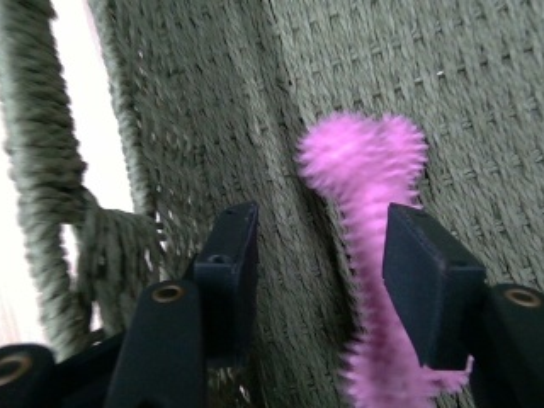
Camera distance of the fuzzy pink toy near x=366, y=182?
Its depth is about 6.3 in.
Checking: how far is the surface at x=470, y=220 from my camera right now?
6.7 in, roughly.
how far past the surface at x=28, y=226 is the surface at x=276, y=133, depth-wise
My estimate is 4.4 in.
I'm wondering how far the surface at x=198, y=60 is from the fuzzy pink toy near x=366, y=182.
Roughly 4.4 in.
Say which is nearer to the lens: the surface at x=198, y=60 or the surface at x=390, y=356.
the surface at x=390, y=356
